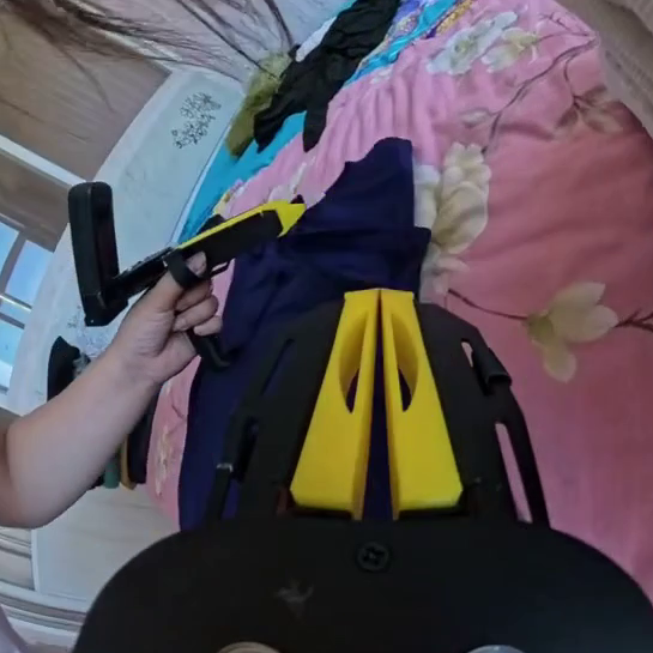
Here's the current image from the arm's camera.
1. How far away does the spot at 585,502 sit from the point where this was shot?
Its depth is about 12.9 cm.
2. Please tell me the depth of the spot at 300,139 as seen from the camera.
Roughly 69.3 cm.
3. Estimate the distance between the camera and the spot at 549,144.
It's roughly 20.2 cm from the lens.
